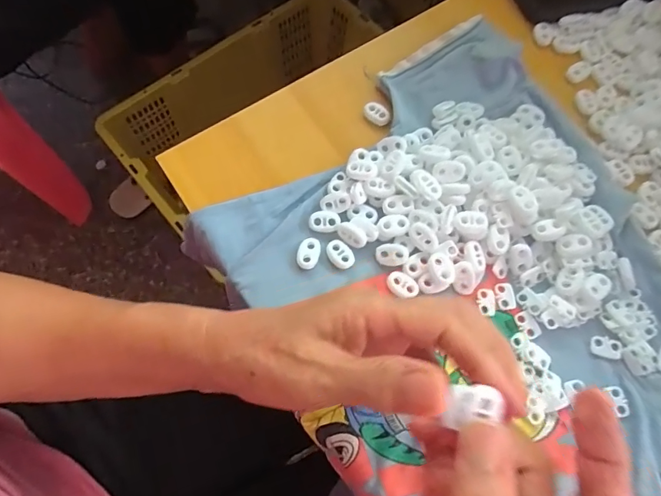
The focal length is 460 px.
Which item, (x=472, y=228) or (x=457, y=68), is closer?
(x=472, y=228)

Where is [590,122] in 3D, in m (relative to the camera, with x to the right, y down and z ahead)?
(0.205, -0.100, 0.373)

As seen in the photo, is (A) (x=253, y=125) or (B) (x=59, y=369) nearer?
(B) (x=59, y=369)

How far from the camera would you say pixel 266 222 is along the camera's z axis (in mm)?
337

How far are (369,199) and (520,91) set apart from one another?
16.0 centimetres

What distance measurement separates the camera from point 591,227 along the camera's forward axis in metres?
0.319

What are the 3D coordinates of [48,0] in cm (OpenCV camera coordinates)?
(-37.2, -32.6, 59.8)

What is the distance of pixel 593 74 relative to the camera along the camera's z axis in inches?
15.26

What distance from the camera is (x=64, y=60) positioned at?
942 mm

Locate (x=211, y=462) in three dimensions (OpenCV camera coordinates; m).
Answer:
(-0.103, 0.183, 0.393)

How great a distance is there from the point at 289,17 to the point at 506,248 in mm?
669

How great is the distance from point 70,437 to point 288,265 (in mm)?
229

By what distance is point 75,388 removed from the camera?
0.286 meters

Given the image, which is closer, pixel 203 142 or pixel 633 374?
pixel 633 374

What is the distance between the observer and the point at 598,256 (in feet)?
1.055

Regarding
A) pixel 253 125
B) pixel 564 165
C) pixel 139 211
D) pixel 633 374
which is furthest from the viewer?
pixel 139 211

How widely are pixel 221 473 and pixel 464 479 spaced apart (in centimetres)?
28.6

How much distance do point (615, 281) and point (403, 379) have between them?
216 millimetres

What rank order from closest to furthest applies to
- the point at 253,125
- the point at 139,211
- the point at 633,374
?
the point at 633,374 < the point at 253,125 < the point at 139,211

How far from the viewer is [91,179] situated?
0.946 meters

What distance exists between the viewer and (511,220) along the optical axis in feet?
1.067

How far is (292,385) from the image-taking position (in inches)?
8.15

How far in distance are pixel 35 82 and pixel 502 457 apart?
3.770 ft
